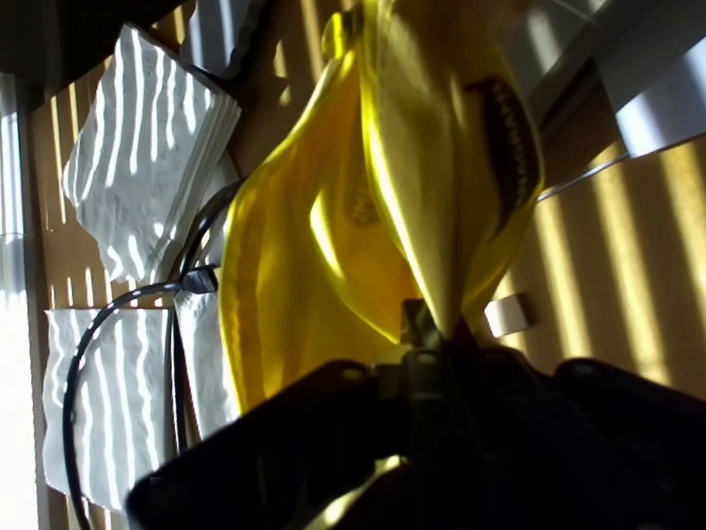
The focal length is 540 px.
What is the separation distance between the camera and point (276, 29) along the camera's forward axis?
379 millimetres

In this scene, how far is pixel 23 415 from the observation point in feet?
1.75

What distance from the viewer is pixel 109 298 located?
1.487ft

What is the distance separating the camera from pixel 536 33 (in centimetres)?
23.9

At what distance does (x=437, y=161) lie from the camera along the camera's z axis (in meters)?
0.13

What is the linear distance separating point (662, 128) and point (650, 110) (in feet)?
0.03

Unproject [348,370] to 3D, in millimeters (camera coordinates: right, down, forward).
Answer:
(-1, 23, 119)

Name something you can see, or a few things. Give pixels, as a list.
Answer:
- yellow fabric pouch (296, 295)

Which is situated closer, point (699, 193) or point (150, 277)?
point (699, 193)

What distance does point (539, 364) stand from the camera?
0.906 ft

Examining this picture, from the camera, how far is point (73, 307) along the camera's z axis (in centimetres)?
49.2

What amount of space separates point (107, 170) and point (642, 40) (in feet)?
1.26

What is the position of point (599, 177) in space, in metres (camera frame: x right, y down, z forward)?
(0.120, -0.042, 0.266)

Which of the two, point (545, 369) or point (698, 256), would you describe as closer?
point (698, 256)

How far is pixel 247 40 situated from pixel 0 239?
37.5 cm

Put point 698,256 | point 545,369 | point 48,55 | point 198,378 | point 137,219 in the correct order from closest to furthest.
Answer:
1. point 698,256
2. point 545,369
3. point 198,378
4. point 137,219
5. point 48,55

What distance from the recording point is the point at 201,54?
39.2 cm

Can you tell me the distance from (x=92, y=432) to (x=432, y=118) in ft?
1.40
